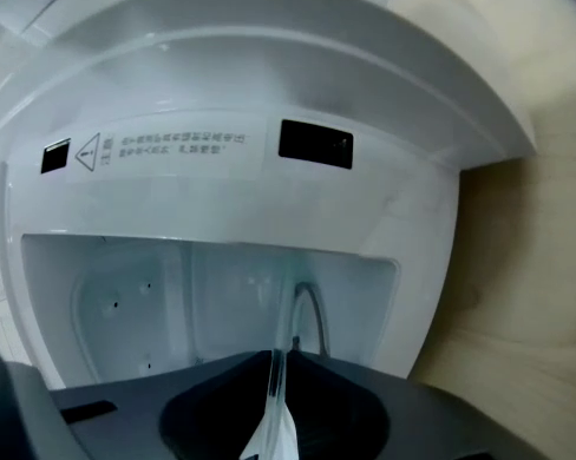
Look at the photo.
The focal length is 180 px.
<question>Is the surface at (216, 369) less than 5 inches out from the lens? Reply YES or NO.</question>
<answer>YES</answer>
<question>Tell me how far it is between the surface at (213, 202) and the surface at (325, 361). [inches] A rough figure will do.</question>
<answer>Roughly 3 inches in a straight line.</answer>
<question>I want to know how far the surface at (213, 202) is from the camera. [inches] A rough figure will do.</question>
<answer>The camera is 2 inches from the surface at (213, 202).</answer>
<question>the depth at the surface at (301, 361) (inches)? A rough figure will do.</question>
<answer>Its depth is about 3 inches.</answer>
